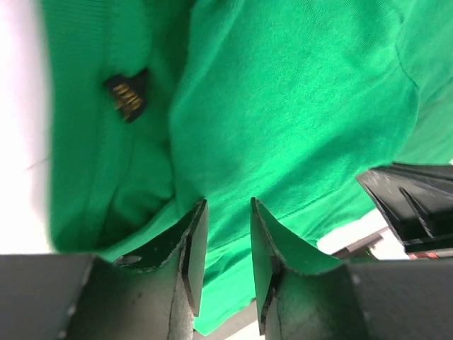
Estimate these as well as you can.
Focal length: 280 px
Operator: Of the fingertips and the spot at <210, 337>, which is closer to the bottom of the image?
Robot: the spot at <210, 337>
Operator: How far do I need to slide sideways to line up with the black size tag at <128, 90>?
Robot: left by 3.0 centimeters
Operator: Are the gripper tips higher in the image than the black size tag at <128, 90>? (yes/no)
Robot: no
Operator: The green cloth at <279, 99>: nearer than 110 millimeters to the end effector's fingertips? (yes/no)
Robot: yes
